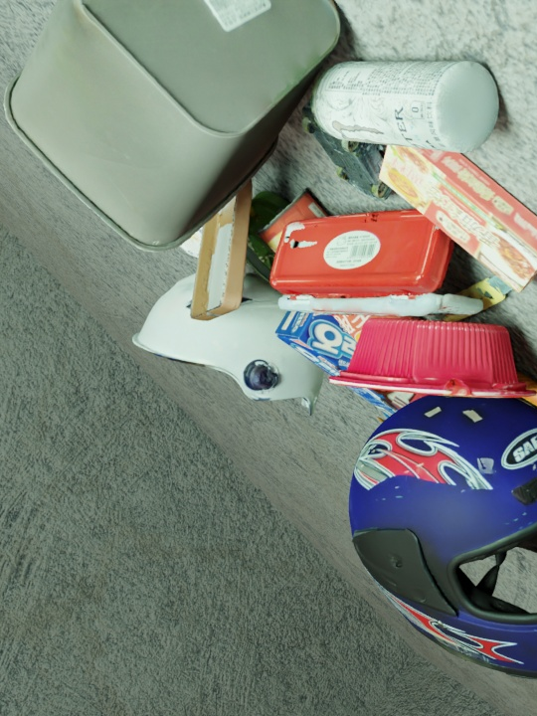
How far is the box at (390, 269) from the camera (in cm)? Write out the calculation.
Edges: (278, 302), (483, 304)
Real span parallel to the image plane ≈ 19.0 cm
Span in the image = √((483 - 278)² + (304 - 302)²) = 205 px
Focal length ≈ 910 px
Distance from the camera = focal length × real span / span in the image = 910 × 19.0 / 205 = 84.3 cm
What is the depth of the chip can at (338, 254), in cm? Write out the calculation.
Edges: (259, 236), (439, 233)
Real span parallel to the image plane ≈ 19.1 cm
Span in the image = √((439 - 259)² + (236 - 233)²) = 180 px
Distance from the camera = focal length × real span / span in the image = 910 × 19.1 / 180 = 96.6 cm
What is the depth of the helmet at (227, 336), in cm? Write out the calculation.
Edges: (156, 301), (323, 377)
Real span parallel to the image plane ≈ 24.0 cm
Span in the image = √((323 - 156)² + (377 - 301)²) = 183 px
Distance from the camera = focal length × real span / span in the image = 910 × 24.0 / 183 = 119.3 cm
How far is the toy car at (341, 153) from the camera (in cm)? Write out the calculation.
Edges: (303, 107), (387, 197)
Real span parallel to the image plane ≈ 10.4 cm
Span in the image = √((387 - 303)² + (197 - 107)²) = 123 px
Distance from the camera = focal length × real span / span in the image = 910 × 10.4 / 123 = 76.9 cm
